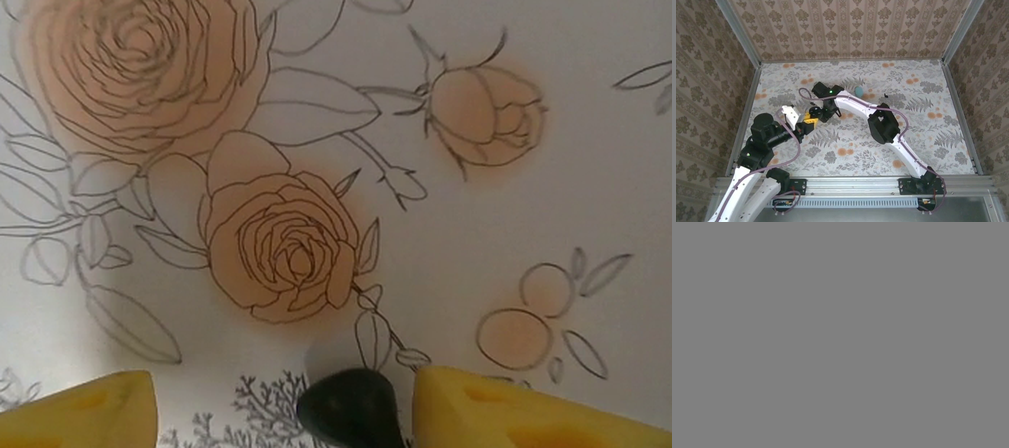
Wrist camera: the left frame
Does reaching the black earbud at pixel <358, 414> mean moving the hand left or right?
Right.

